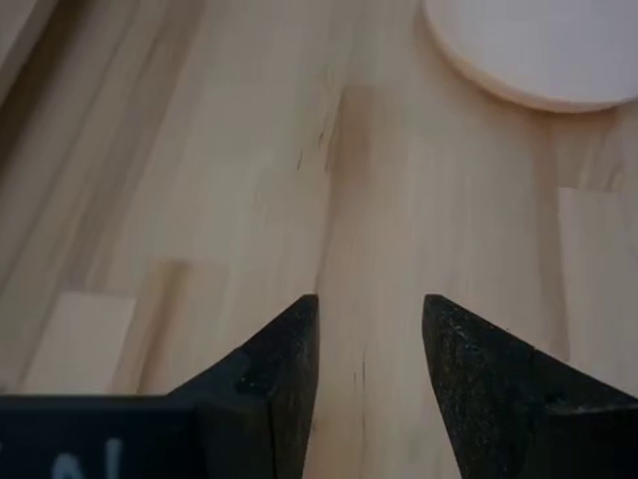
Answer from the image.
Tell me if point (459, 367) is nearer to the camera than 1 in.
no

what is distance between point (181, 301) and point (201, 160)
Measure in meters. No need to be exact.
Roughly 0.09 m in a straight line.

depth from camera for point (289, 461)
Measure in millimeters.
Depth: 71 mm.

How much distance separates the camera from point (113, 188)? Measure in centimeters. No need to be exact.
The camera is 26 cm from point (113, 188).

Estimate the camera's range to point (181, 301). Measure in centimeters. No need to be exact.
It's about 23 cm away.

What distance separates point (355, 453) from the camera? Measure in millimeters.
I'd say 201 mm.

